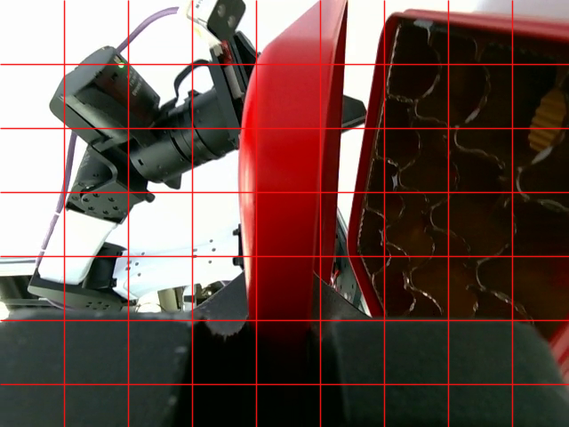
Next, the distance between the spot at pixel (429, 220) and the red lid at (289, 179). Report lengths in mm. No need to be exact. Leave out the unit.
159
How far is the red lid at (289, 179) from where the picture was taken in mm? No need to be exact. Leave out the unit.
60
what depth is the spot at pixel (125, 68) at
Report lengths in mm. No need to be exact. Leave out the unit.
267
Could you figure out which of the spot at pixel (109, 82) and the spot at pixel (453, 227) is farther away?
spot at pixel (109, 82)
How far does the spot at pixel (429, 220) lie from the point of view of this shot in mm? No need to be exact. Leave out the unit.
197
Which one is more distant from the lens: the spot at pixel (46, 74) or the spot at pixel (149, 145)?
spot at pixel (46, 74)
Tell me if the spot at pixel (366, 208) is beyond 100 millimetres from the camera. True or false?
True
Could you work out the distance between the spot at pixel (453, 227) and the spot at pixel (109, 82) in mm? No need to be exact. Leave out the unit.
254
